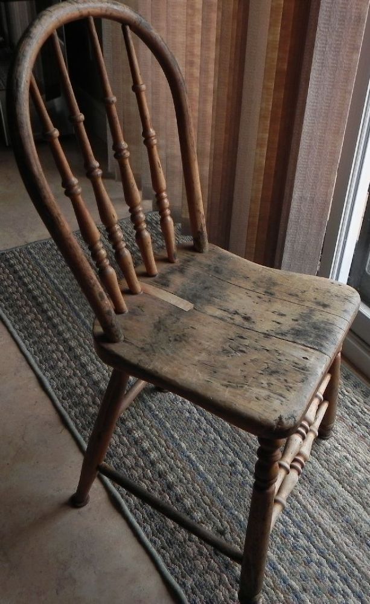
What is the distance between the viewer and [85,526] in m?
1.17

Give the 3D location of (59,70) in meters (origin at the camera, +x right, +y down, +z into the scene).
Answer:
(-0.20, -0.37, 0.88)

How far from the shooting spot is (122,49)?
6.56 ft

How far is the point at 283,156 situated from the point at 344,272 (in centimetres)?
38

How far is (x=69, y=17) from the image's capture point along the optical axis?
84 cm

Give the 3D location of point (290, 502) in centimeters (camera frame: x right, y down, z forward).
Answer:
(23, 44, 122)

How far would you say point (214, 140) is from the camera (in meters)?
1.70

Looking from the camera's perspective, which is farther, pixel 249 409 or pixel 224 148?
pixel 224 148

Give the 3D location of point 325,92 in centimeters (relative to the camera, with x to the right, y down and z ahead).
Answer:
(32, -48, 127)

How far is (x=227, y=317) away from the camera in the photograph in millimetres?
1006

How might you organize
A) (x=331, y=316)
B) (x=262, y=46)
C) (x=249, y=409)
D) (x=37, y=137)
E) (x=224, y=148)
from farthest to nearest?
(x=37, y=137)
(x=224, y=148)
(x=262, y=46)
(x=331, y=316)
(x=249, y=409)

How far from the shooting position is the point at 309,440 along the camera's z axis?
1148 mm

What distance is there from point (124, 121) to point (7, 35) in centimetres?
93

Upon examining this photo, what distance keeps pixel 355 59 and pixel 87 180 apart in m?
1.49

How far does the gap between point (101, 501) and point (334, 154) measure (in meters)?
0.96

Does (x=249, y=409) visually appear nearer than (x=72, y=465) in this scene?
Yes

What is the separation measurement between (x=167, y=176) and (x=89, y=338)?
2.27ft

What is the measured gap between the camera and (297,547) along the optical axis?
113cm

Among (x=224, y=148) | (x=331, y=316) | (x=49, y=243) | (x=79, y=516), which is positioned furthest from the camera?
(x=49, y=243)

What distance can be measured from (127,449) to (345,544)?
517mm

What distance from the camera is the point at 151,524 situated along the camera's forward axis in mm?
1167

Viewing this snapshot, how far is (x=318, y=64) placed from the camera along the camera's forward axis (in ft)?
4.09

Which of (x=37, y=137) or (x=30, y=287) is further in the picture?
(x=37, y=137)
